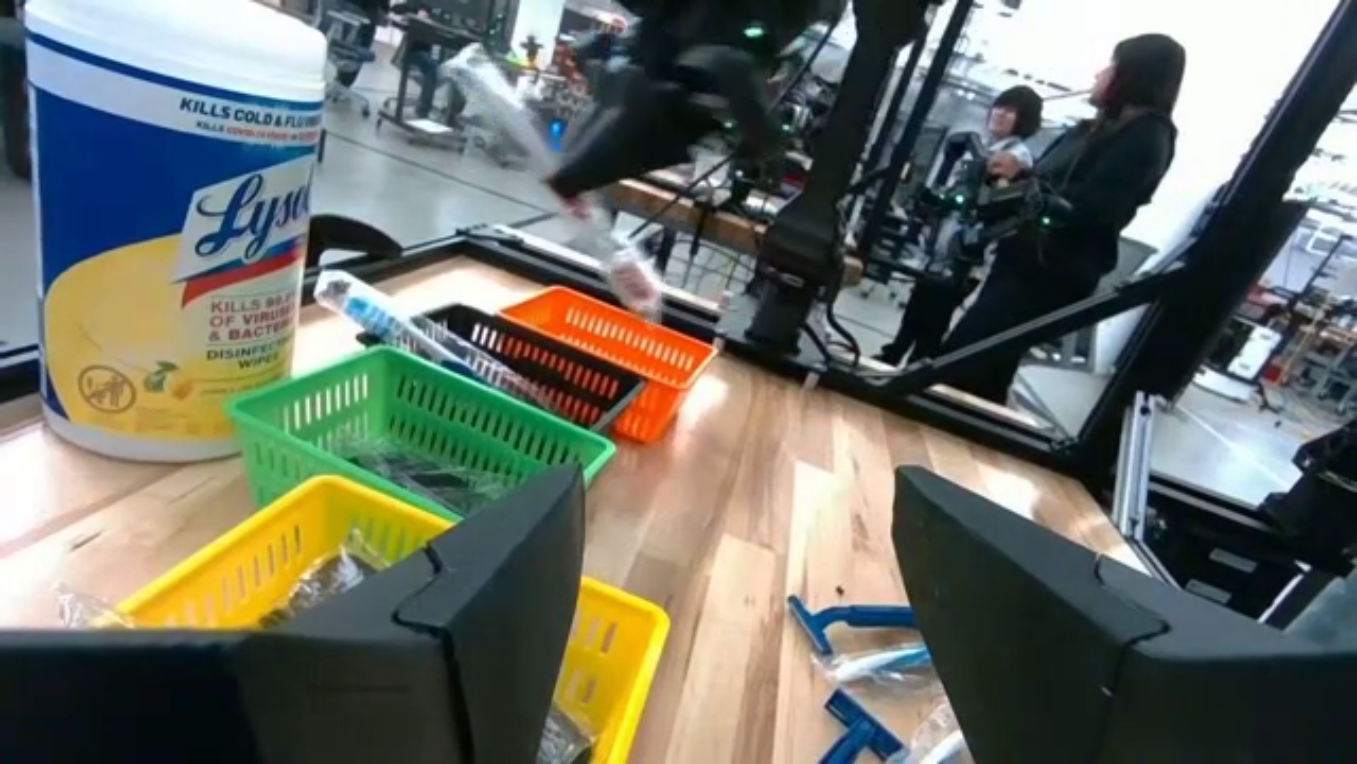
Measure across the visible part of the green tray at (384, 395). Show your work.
Real size ≈ 17.8 cm
Edge pixels: (235, 420), (614, 446)
Apparent size = √((614 − 235)² + (446 − 420)²) = 380 px
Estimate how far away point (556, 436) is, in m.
0.387
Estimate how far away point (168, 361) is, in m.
0.317
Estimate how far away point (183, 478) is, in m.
0.337
